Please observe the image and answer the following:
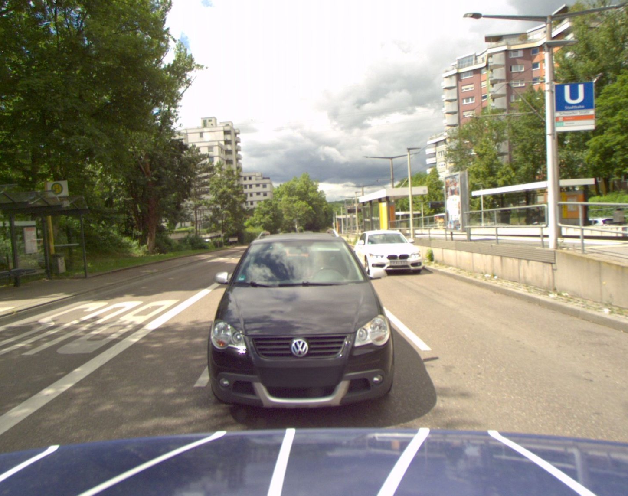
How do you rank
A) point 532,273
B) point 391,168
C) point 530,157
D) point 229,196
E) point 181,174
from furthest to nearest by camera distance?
point 530,157, point 391,168, point 229,196, point 181,174, point 532,273

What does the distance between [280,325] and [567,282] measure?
6335mm

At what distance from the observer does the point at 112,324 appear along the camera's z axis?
24.0ft

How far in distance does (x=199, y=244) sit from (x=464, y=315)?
34208 mm

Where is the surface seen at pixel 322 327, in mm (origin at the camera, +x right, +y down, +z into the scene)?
(53, 642, 3225)

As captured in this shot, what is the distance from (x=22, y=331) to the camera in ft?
22.9

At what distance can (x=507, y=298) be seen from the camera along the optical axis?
8526 mm

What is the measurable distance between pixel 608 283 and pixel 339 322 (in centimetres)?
534

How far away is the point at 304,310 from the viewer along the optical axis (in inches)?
143

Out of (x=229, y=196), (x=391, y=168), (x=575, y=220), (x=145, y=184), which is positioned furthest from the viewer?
(x=391, y=168)

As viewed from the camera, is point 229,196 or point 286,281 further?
point 229,196

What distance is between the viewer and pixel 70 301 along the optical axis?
9243 millimetres

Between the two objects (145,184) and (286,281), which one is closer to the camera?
(286,281)

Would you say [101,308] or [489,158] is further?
[489,158]

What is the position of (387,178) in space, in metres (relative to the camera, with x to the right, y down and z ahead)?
(8.21, -8.02, 45.91)

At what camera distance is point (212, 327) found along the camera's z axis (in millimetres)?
3473

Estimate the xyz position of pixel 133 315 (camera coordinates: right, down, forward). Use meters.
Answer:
(-3.73, 1.39, 7.96)

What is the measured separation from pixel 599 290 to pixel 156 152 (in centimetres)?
2642

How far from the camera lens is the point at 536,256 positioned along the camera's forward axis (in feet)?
27.2

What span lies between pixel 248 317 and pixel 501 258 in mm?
8107

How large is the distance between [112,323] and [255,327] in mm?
5433

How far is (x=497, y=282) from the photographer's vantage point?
10045 mm

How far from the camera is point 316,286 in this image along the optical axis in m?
4.81
